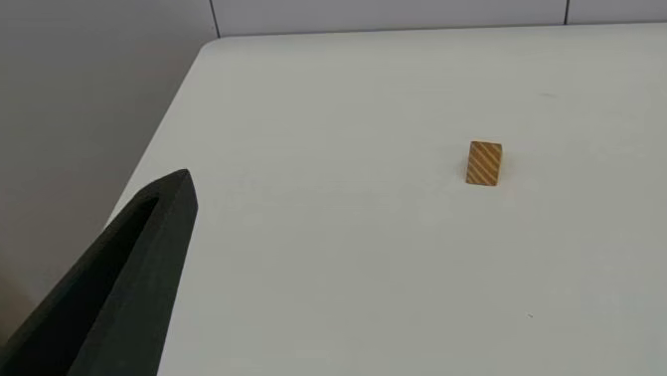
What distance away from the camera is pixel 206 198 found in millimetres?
527

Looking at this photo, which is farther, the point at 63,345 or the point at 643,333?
the point at 643,333

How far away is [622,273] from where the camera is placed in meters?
0.419

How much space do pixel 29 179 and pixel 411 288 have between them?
72.6 centimetres

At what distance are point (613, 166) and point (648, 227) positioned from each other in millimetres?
75

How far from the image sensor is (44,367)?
0.084 metres

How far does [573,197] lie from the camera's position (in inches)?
19.05

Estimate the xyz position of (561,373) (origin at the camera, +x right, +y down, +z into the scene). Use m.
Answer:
(0.135, 0.110, 0.364)

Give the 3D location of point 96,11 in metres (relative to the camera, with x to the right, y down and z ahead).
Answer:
(-0.269, -0.202, 0.776)

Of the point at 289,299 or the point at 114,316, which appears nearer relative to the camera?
the point at 114,316

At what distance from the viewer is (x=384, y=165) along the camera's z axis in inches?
21.24

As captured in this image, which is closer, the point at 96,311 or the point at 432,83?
the point at 96,311

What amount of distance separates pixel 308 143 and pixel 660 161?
30.0cm

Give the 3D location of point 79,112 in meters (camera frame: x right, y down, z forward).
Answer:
(-0.327, -0.096, 0.873)

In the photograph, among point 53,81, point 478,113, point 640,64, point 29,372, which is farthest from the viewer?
point 53,81

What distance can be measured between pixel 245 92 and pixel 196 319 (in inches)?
11.56

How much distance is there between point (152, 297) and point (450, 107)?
0.530m

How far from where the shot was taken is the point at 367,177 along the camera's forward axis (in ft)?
1.736

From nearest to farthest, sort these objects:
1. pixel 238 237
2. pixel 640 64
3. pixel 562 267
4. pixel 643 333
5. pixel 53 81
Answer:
1. pixel 643 333
2. pixel 562 267
3. pixel 238 237
4. pixel 640 64
5. pixel 53 81

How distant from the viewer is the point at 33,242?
1052mm

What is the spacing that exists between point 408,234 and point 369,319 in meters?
0.085

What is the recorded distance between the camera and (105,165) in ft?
3.045

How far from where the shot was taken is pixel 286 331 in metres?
0.411
